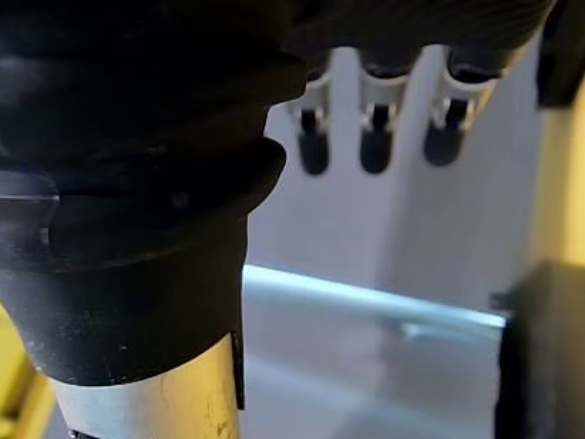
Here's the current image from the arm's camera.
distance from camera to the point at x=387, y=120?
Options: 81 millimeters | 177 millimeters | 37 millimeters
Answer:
177 millimeters
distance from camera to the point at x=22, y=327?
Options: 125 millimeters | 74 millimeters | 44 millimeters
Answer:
74 millimeters
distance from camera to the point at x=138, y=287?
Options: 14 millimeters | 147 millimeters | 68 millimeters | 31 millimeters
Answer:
68 millimeters
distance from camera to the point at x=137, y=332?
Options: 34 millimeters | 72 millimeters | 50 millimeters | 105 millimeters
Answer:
72 millimeters
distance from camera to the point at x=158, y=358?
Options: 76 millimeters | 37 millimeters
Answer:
76 millimeters
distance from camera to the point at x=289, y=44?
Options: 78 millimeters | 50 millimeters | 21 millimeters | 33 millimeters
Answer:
78 millimeters
